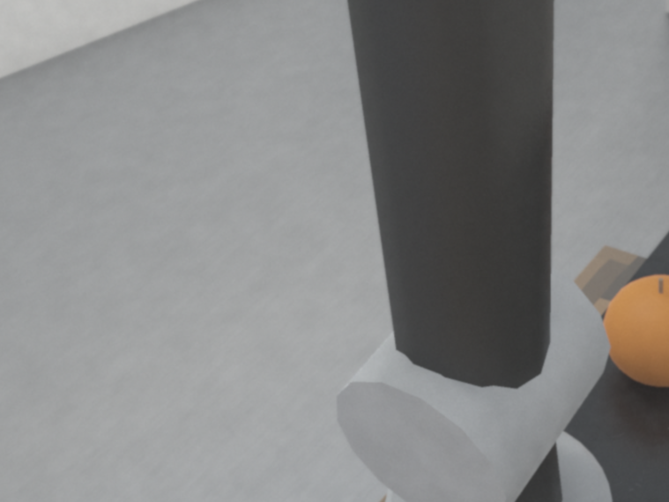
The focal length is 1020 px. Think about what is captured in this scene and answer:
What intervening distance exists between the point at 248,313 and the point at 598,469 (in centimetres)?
140.6

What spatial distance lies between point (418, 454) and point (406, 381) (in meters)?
0.042

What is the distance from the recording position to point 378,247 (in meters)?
1.973

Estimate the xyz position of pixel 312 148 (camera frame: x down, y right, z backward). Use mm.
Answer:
(-230, -49, -2292)

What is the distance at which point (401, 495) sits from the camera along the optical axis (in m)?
0.481

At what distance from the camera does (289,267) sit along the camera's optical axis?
198.3 cm

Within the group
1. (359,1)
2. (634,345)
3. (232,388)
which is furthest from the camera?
(232,388)

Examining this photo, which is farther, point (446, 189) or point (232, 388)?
point (232, 388)

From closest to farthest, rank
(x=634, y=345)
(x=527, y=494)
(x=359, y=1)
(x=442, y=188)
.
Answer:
(x=359, y=1)
(x=442, y=188)
(x=527, y=494)
(x=634, y=345)

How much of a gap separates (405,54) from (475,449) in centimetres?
17.3

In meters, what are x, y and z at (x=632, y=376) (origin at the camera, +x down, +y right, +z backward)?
(0.072, 0.172, -0.592)

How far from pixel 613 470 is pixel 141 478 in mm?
1199

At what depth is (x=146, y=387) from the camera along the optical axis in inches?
71.16

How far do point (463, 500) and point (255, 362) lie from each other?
136.7cm

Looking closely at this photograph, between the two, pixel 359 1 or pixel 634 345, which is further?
pixel 634 345

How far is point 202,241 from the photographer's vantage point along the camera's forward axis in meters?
2.107

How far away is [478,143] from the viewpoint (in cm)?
34.1

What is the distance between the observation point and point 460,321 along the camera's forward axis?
399 mm

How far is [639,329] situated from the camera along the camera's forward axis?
22.59 inches

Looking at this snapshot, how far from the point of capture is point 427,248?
377mm

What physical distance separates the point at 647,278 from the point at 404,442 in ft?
0.730

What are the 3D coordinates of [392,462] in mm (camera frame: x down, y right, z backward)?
(96, 26, -466)

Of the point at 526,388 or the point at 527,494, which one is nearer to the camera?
the point at 526,388
